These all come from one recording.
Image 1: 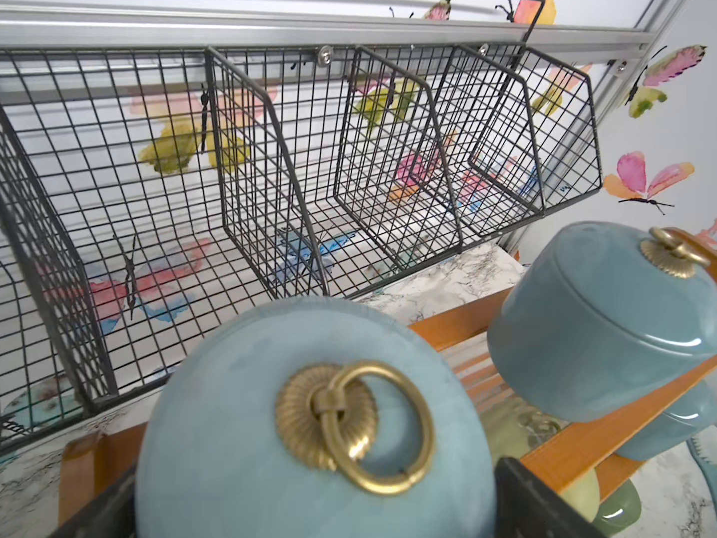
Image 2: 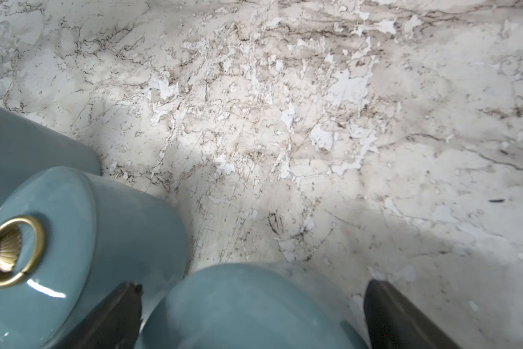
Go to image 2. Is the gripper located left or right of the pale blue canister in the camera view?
Right

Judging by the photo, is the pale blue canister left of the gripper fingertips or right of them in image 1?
Right

